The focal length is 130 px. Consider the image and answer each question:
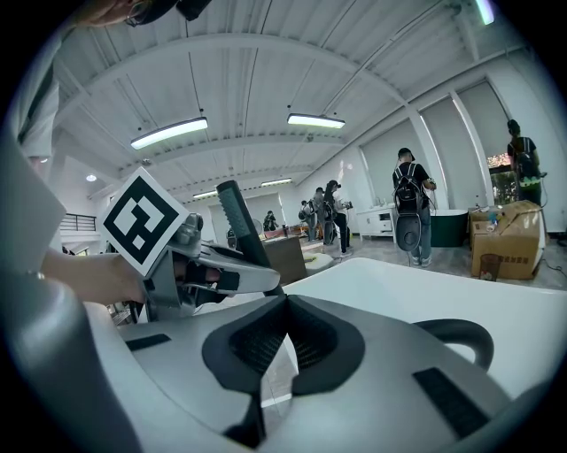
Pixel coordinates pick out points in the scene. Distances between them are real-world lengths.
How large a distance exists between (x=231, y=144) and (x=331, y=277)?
428.1cm

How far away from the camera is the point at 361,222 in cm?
451.5

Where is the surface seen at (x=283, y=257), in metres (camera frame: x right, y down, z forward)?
(-0.016, 0.546, 2.447)

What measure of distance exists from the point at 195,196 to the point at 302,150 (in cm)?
557.4

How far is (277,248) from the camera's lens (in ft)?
7.927

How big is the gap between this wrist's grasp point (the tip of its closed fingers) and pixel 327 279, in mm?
1136

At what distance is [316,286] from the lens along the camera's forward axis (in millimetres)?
1072

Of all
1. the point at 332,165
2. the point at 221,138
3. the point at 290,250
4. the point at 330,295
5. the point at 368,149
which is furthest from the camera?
the point at 332,165

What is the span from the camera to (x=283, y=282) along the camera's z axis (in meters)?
2.485

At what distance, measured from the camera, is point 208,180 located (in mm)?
5621

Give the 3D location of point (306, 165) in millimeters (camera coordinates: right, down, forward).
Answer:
(1241, -3376, 6784)

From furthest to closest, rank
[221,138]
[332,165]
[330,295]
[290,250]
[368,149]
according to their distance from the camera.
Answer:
[332,165] > [368,149] > [221,138] > [290,250] > [330,295]

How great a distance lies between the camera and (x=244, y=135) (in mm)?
3528

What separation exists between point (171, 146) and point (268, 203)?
4799 mm

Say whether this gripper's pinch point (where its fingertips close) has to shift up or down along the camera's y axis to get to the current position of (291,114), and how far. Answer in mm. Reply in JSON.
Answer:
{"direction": "up", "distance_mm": 2691}

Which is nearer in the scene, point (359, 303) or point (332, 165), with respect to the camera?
point (359, 303)

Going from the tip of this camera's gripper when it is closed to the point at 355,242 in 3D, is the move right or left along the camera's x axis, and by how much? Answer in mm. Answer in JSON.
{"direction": "right", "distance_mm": 2705}

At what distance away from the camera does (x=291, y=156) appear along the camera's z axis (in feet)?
18.116

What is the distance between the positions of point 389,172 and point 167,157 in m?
7.220

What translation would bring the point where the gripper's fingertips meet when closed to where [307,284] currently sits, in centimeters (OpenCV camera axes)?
(20.7, 41.5, 95.7)

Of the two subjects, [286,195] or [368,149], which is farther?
[286,195]

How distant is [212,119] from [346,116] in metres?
3.987

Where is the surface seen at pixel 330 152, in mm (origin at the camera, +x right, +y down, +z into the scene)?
(2197, -3558, 5606)

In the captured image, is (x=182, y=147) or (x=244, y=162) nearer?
(x=182, y=147)

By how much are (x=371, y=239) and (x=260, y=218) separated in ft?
16.512

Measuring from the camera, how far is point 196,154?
326.7 cm

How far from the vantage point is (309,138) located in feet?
12.288
